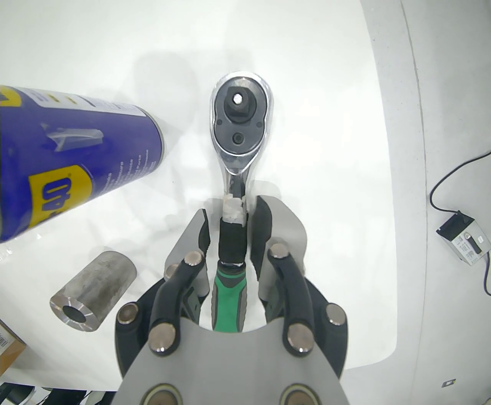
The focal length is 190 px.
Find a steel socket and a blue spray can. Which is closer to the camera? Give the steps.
Steel socket: pixel (93, 291), depth ≈ 12.6 cm
Blue spray can: pixel (73, 162), depth ≈ 5.8 cm
Comparison: 5.8 < 12.6
Closer: blue spray can
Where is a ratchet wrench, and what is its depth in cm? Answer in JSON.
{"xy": [239, 126], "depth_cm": 8.8}
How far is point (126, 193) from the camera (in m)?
0.135
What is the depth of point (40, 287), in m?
0.190
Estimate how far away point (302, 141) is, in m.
0.111
